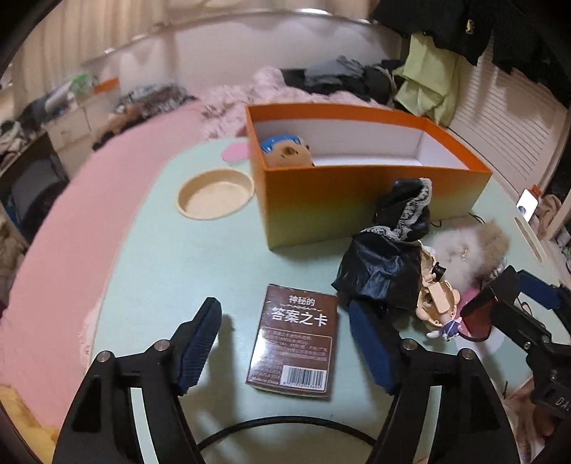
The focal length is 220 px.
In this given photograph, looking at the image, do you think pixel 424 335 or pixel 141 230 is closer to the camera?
pixel 424 335

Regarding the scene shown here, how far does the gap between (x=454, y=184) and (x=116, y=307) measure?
30.4 cm

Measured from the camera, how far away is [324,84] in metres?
0.801

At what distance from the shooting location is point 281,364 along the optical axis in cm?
9.4

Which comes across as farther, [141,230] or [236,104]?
[236,104]

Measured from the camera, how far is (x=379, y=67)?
2.866ft

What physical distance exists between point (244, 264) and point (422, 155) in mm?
292

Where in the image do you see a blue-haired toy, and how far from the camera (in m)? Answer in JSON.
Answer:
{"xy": [286, 152], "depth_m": 0.199}

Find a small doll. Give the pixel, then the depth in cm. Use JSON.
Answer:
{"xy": [437, 300], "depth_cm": 10.6}

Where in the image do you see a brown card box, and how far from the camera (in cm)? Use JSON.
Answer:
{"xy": [294, 343], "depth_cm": 10.2}

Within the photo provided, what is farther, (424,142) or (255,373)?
(424,142)

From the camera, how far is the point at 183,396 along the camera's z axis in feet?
0.311

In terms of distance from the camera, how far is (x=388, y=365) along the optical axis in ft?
0.203

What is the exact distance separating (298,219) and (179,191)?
0.136m

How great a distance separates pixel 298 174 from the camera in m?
0.110

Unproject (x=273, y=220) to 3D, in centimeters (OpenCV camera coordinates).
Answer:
(-0.7, -1.4, 13.7)

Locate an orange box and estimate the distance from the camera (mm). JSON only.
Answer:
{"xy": [357, 211], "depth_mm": 146}

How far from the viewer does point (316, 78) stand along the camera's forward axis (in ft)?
2.678

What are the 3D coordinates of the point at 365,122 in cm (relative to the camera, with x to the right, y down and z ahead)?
(10.0, -15.1, 23.3)

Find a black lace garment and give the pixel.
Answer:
[389, 250]

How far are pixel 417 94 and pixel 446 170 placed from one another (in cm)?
104.7

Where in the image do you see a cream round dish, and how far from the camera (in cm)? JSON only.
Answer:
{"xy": [216, 193], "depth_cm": 21.3}

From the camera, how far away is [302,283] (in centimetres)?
14.7
